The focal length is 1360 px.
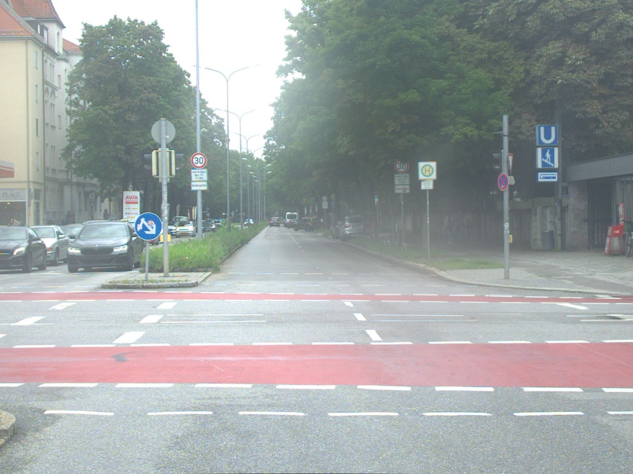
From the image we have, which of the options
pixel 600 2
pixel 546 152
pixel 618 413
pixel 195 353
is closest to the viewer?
pixel 618 413

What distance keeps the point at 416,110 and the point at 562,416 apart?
137 feet

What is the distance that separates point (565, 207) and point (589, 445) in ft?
135

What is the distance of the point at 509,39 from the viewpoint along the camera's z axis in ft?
163

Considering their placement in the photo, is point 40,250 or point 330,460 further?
point 40,250

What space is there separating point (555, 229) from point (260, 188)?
11098mm

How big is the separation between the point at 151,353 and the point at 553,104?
42.7 metres

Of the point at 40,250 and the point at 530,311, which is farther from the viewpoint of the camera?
the point at 40,250

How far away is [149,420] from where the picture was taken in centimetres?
1014

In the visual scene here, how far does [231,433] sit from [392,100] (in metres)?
37.5

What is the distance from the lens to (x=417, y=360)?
562 inches

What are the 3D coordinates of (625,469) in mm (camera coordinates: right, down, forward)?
(1900, 1425, 8381)

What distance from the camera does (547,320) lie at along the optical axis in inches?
782

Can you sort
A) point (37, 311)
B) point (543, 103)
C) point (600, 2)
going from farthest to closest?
1. point (543, 103)
2. point (600, 2)
3. point (37, 311)

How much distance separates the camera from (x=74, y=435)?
9.36 metres

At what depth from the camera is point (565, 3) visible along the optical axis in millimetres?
45676

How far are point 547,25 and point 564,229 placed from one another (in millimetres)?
7340

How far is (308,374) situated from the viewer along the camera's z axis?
42.8 feet

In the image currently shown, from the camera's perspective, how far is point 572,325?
1895 cm

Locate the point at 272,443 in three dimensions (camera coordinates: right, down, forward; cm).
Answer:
(-30, 138, 911)

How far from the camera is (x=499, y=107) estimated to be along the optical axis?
46.7 metres

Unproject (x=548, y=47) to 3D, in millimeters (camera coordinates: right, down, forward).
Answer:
(8074, -6572, 47399)

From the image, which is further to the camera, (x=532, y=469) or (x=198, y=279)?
(x=198, y=279)
